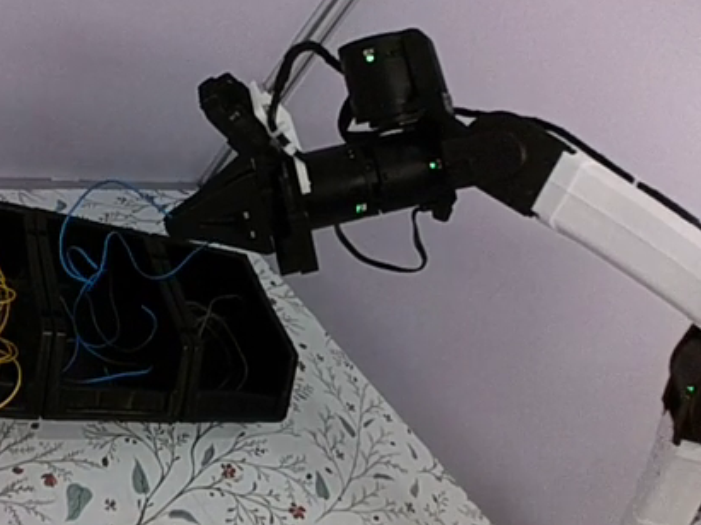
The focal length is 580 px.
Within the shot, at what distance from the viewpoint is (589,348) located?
2.238ft

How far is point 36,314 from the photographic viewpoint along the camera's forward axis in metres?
0.369

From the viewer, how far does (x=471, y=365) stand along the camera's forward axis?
29.66 inches

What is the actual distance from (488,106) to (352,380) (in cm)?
38.9

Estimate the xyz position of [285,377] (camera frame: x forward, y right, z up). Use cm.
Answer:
(53.6, -6.0, -10.8)

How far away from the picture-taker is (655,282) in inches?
14.67

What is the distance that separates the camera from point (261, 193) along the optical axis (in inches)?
15.06

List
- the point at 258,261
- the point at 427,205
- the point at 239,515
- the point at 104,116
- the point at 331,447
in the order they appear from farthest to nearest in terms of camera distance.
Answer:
the point at 258,261, the point at 104,116, the point at 331,447, the point at 239,515, the point at 427,205

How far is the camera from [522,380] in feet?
2.375

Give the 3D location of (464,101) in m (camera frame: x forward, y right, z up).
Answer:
(0.729, 0.151, 0.208)

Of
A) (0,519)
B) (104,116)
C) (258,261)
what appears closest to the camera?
(0,519)

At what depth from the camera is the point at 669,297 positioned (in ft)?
1.221

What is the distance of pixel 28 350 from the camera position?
0.366m

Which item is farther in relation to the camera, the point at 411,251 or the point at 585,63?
the point at 411,251

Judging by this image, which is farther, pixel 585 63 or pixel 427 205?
pixel 585 63

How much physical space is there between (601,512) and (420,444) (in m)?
0.269

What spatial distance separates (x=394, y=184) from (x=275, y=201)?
84 millimetres

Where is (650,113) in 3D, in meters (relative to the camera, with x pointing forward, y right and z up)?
(0.624, 0.364, 0.176)

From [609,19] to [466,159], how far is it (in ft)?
1.400

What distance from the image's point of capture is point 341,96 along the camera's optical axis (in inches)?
31.75

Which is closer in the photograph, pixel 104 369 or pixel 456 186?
pixel 456 186

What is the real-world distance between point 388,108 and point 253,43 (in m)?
0.421

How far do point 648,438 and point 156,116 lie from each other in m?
0.754
